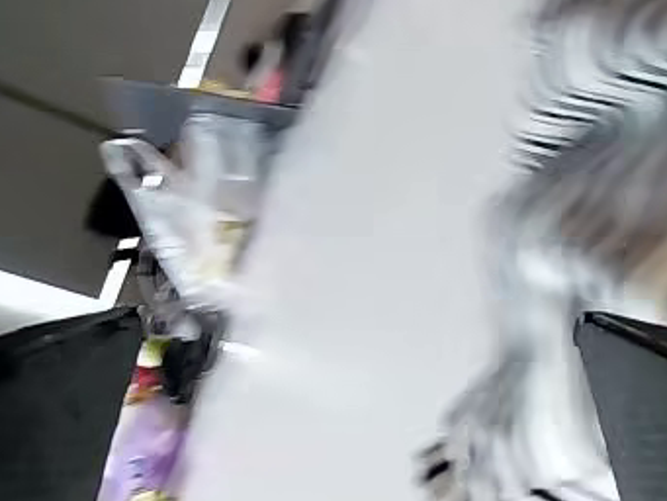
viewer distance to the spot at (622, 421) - 8.3 centimeters
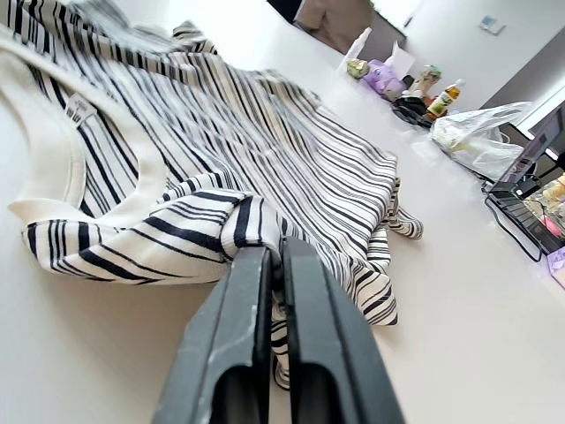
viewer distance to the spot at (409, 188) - 42.5 centimeters
